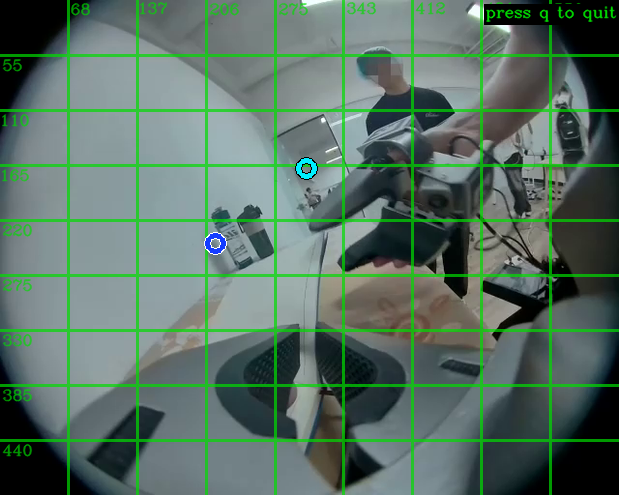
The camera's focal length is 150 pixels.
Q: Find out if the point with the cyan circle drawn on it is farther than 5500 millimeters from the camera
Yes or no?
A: No.
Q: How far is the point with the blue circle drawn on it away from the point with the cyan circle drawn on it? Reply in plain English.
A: About 2952 millimeters.
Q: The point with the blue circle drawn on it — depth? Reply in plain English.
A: Around 539 millimeters.
